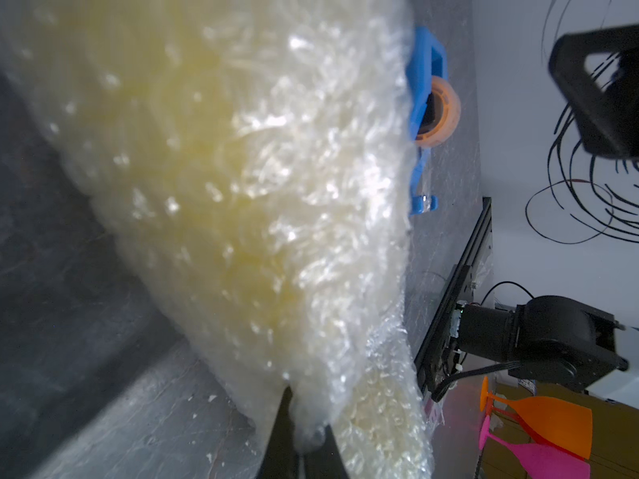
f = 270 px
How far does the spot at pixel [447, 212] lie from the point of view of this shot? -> 14.9 inches, roughly.
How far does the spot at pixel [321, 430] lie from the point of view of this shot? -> 2.8 inches, roughly.
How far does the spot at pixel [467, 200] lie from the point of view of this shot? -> 18.1 inches, roughly.
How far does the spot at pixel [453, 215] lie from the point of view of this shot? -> 15.7 inches, roughly.
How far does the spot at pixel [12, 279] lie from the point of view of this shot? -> 2.8 inches, roughly.
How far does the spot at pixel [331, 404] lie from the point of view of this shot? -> 3.1 inches, roughly.
